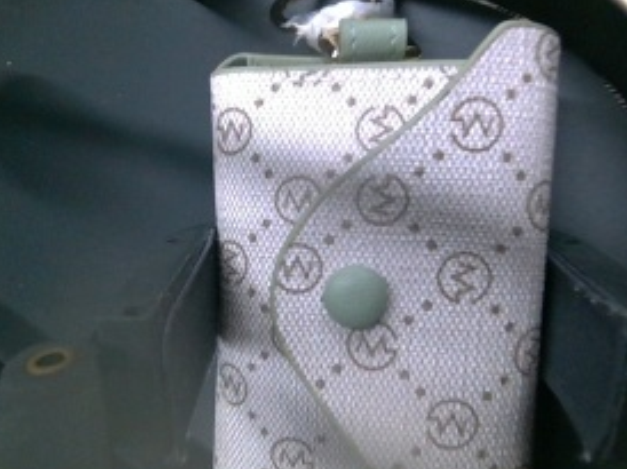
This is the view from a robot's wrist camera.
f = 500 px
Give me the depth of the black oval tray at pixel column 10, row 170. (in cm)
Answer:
17.8
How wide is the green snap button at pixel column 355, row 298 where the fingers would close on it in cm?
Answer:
1.0
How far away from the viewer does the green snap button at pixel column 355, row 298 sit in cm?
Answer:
8.0
